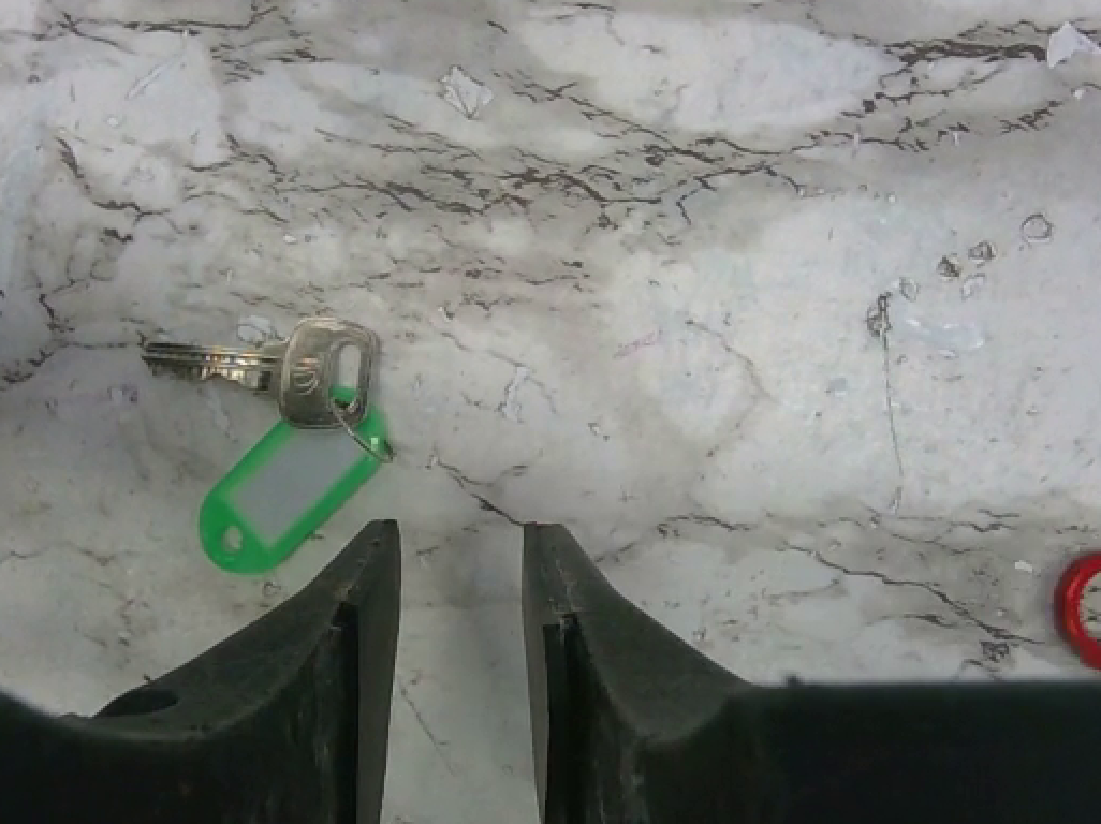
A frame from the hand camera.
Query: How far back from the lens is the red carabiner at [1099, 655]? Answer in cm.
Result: 16.9
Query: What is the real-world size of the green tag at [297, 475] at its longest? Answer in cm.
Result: 4.1
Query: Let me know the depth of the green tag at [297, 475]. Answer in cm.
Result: 18.3
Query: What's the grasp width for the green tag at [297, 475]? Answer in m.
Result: 0.022
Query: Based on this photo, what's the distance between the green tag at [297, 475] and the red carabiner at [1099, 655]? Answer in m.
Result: 0.170
